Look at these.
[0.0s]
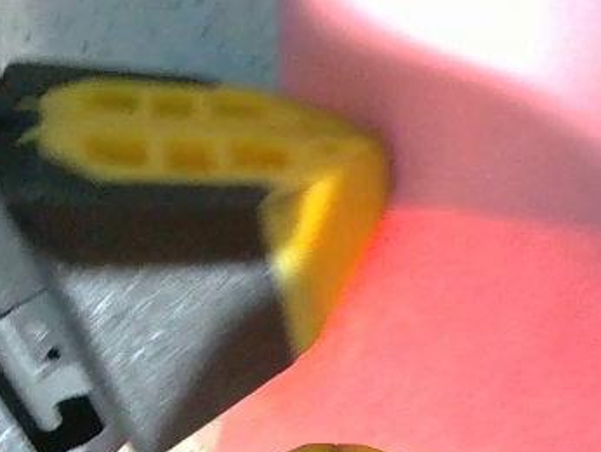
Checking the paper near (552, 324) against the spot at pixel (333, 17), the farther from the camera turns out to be the spot at pixel (333, 17).
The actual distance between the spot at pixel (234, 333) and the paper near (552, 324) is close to 56 mm.
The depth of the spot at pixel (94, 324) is 103 mm.
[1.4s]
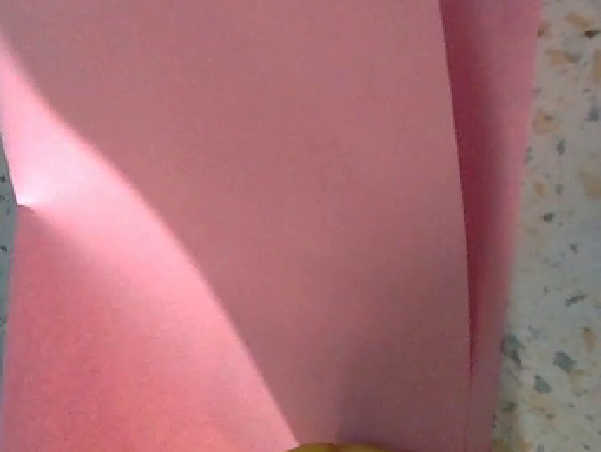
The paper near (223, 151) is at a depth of 101 mm.
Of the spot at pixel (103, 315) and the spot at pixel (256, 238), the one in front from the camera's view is the spot at pixel (256, 238).
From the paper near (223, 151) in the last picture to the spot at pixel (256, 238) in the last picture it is 14 mm.
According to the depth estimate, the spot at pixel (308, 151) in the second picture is 91 mm from the camera.
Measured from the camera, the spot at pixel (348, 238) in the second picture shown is 88 mm away.
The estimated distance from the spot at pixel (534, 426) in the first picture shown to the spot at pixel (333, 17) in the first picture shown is 92 mm.
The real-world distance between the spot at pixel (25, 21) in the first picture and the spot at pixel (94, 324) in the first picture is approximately 158 mm.
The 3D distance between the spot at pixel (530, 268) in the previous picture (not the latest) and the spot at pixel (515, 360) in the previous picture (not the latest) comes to 18 mm.
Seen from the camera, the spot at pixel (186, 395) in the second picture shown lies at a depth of 114 mm.
